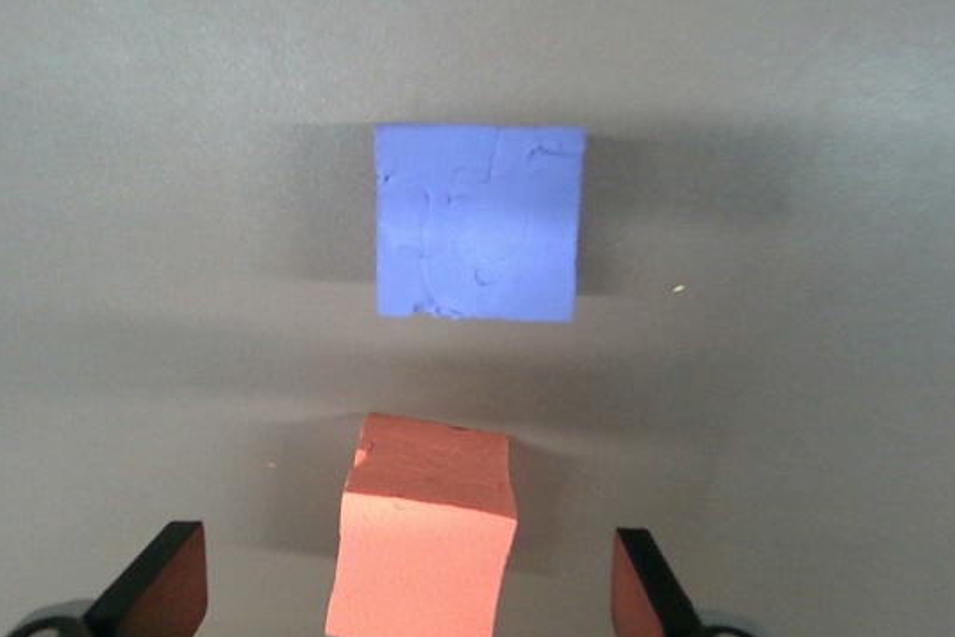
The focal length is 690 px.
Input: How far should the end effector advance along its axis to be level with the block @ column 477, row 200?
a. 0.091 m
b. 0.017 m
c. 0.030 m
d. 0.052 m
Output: d
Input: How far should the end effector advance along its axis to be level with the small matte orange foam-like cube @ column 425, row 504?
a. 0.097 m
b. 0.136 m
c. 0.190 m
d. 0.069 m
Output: d
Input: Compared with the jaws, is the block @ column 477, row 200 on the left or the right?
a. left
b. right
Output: b
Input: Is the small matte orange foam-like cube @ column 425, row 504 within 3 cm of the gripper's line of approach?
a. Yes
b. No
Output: a
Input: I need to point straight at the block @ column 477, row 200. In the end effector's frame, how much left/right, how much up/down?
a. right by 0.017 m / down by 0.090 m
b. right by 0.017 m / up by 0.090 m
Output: b
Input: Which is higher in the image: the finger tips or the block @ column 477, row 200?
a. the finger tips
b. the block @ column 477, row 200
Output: b
